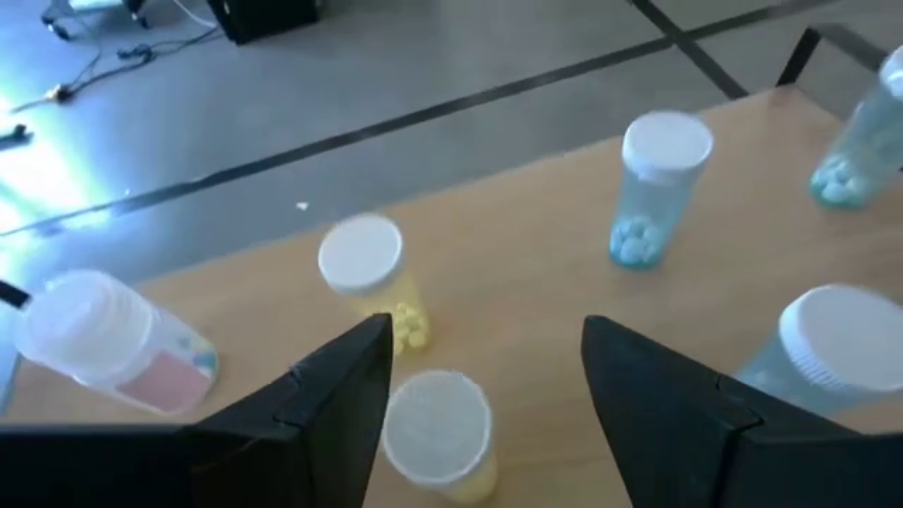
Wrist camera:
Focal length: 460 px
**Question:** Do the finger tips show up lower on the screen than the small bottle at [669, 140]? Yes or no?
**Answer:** Yes.

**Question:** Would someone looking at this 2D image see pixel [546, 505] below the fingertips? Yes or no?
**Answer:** Yes.

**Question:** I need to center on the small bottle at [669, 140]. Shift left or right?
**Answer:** Easy: right.

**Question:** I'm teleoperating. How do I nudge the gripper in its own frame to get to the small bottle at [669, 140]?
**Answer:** It's 59mm right, 41mm up and 55mm forward.

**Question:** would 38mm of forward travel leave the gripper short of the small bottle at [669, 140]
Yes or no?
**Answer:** Yes.

